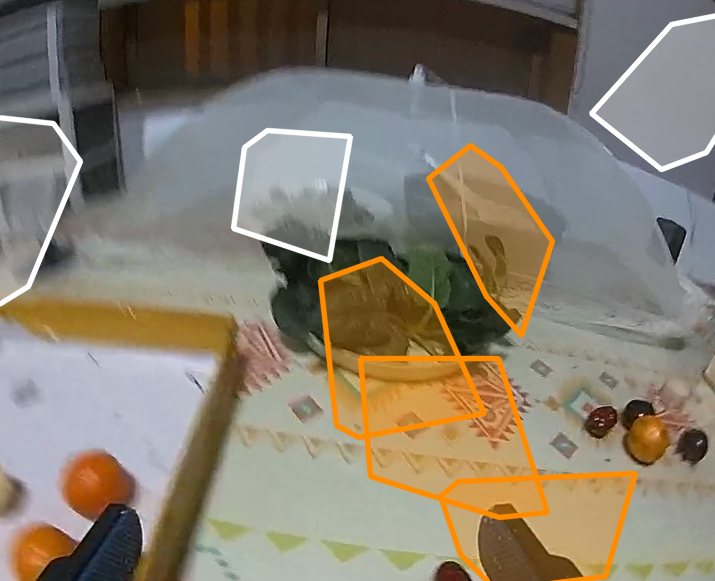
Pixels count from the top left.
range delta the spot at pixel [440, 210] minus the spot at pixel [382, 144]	-8.8 centimeters.
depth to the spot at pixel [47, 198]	41.5 centimeters.
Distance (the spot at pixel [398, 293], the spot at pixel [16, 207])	41.8 centimeters.
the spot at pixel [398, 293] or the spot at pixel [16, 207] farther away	The spot at pixel [16, 207].
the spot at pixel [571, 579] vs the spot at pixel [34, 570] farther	The spot at pixel [34, 570].
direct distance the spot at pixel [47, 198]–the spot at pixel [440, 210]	41.2 centimeters.
